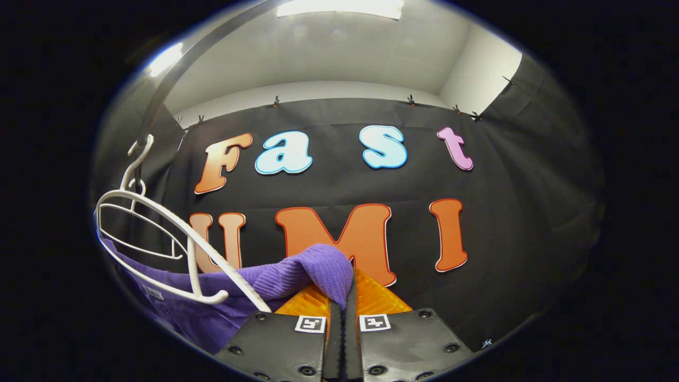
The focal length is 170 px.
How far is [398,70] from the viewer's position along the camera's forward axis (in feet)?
5.72

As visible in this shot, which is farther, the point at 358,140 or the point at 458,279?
the point at 358,140

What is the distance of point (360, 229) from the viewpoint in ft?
1.72

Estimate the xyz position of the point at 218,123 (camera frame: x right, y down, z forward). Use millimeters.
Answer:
(-802, -536, 810)

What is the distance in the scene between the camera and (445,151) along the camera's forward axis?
0.69 m

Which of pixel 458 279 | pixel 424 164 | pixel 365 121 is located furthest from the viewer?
pixel 365 121

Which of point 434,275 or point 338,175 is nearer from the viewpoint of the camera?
point 434,275

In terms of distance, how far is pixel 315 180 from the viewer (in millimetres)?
620

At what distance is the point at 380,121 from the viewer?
0.78m

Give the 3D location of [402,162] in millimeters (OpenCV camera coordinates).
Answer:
(251, -150, 649)

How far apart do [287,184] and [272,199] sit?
0.08m

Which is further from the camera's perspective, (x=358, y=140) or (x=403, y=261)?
(x=358, y=140)

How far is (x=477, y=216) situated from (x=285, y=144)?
0.91 metres

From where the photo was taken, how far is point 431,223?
53.0 cm

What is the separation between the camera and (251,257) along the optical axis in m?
0.49

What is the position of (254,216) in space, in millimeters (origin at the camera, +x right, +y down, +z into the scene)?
(-309, 86, 554)

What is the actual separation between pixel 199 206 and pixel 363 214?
0.71 metres

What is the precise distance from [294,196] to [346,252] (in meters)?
0.28

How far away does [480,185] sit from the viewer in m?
0.61

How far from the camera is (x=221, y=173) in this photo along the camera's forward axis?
0.64 meters

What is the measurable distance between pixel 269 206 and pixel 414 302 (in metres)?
0.63

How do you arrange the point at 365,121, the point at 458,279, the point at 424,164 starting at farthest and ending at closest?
the point at 365,121
the point at 424,164
the point at 458,279

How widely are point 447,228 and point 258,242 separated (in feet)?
2.19
